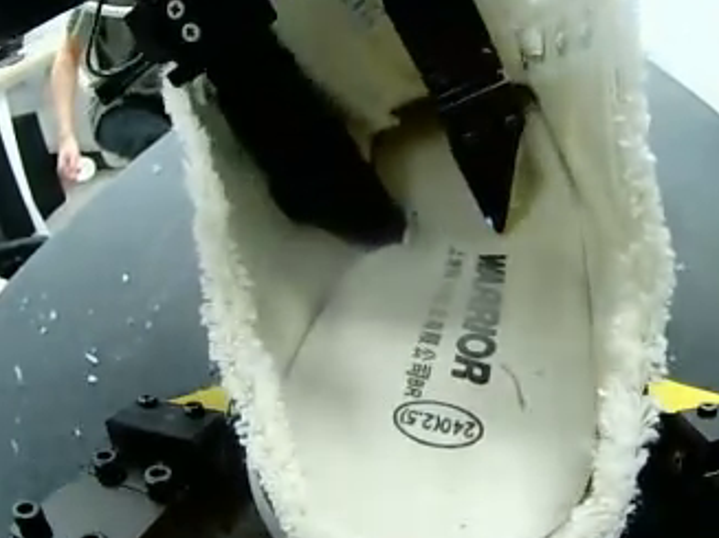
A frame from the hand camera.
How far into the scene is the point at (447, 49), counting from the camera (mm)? 97 mm
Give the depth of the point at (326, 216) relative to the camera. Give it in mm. 132 mm
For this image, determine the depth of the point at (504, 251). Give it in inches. 4.7 in
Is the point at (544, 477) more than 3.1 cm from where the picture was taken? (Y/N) Y
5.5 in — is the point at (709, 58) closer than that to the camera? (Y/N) N
